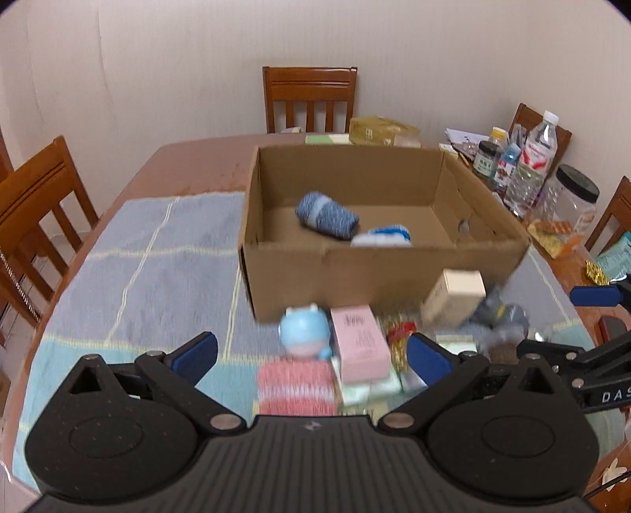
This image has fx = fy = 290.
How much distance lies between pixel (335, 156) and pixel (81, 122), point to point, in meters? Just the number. 1.458
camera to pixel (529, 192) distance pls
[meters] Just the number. 0.443
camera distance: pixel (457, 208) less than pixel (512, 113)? Yep
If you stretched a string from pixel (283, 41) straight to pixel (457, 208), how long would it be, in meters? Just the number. 1.034
